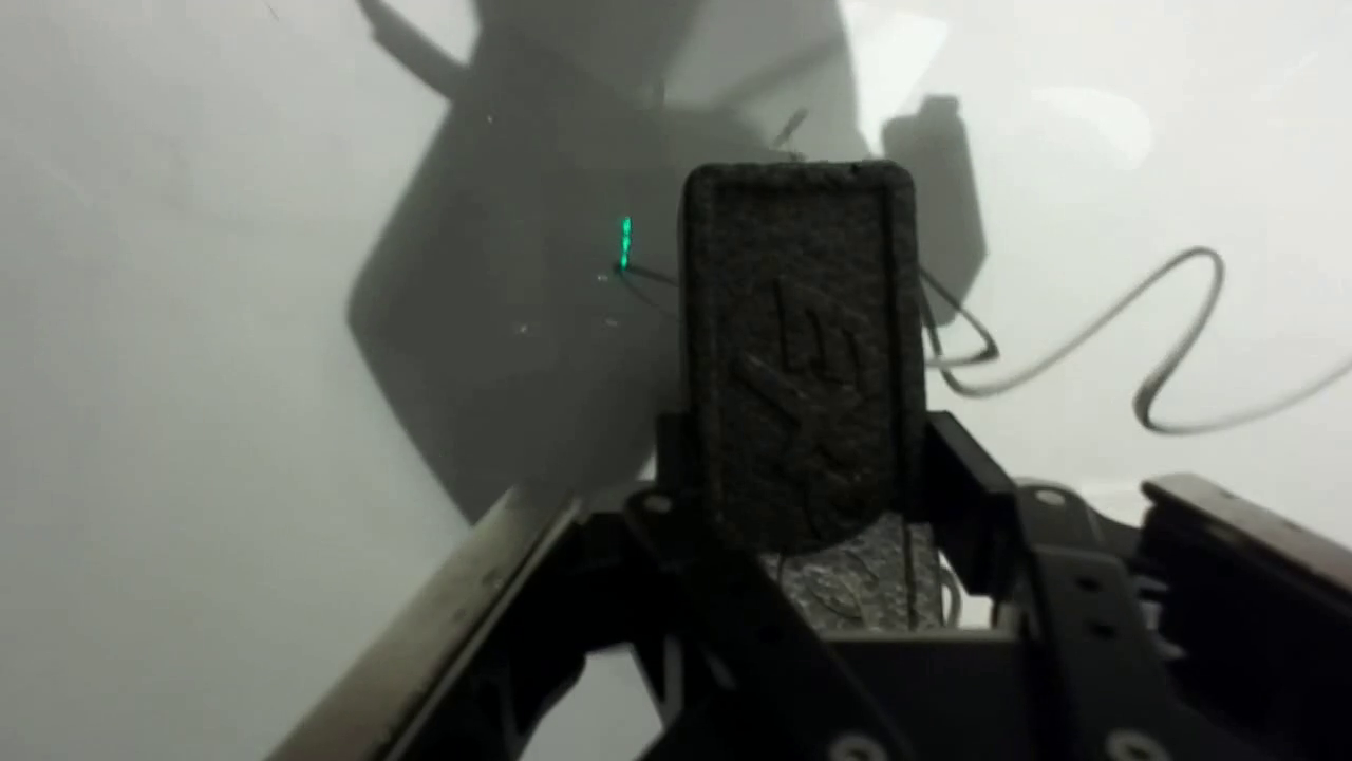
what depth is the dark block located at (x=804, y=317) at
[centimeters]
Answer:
approximately 15.9 centimeters
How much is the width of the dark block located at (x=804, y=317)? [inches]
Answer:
approximately 1.9 inches
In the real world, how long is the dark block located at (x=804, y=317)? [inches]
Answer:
approximately 3.2 inches
